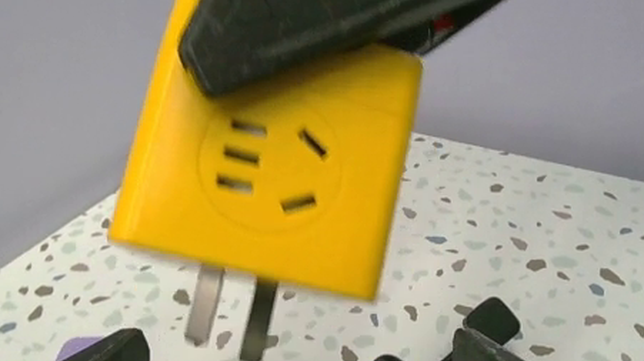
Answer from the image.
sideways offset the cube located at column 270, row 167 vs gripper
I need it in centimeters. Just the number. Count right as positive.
-0.4
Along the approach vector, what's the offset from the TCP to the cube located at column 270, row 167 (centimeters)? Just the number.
1.2
